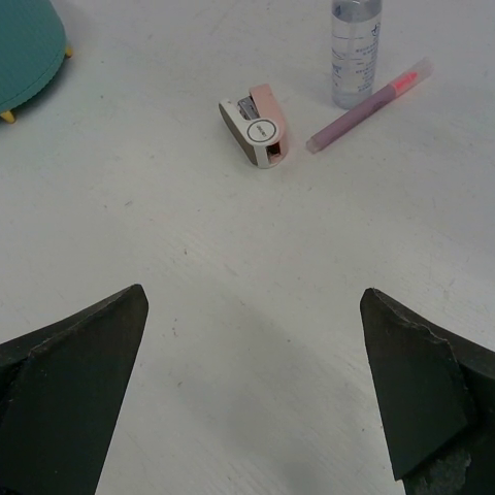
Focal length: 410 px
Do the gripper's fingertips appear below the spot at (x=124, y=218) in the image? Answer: Yes
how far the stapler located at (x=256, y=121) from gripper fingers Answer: Around 0.181 m
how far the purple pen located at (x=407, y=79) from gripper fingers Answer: Around 0.250 m
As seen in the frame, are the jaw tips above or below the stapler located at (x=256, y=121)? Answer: Below
